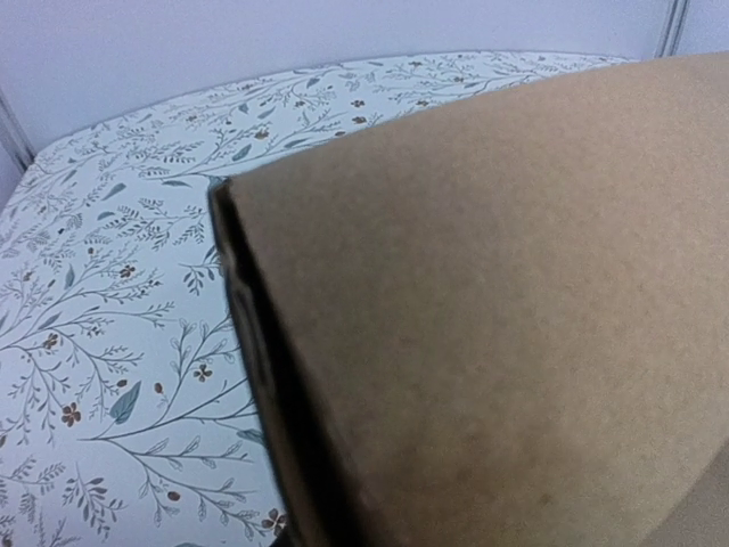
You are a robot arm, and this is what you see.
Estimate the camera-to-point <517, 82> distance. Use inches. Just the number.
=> 17.9
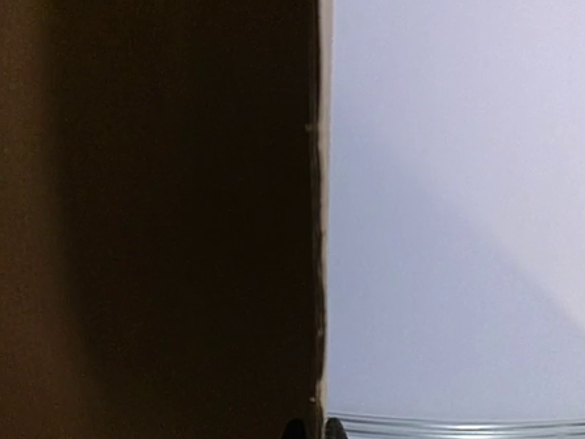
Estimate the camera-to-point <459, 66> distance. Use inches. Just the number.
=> 22.6
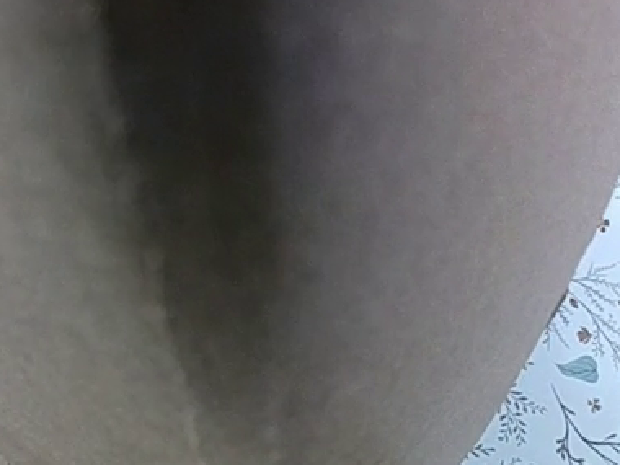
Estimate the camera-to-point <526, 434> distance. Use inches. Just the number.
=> 12.5
